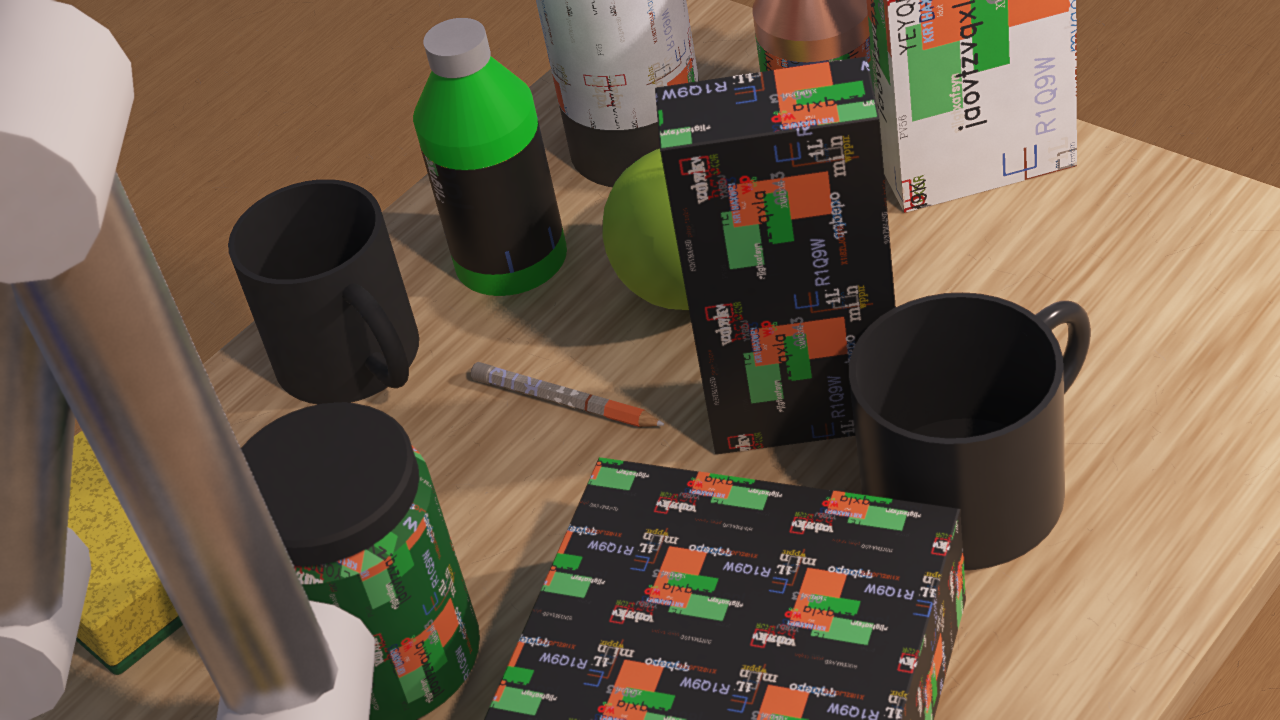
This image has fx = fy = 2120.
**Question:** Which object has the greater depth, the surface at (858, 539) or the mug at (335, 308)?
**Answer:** the mug at (335, 308)

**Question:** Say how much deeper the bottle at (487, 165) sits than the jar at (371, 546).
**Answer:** 19.7 cm

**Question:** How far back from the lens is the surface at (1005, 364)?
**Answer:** 93.9 cm

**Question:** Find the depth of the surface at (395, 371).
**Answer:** 99.9 cm

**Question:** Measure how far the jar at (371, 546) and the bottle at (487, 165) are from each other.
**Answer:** 26.0 cm

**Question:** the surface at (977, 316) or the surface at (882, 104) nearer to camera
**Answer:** the surface at (977, 316)

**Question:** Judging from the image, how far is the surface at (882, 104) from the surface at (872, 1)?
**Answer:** 6.2 cm

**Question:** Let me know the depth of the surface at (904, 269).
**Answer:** 105.6 cm

